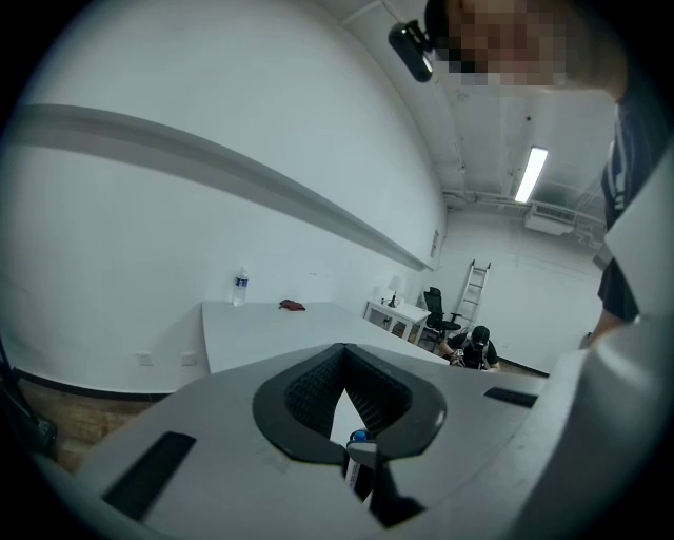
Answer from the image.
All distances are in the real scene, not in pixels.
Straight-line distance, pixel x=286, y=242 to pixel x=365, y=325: 719 mm.
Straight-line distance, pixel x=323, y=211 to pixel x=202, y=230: 702 mm.
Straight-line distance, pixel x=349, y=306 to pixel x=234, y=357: 1162 mm.
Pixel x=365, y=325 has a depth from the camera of 997 mm.
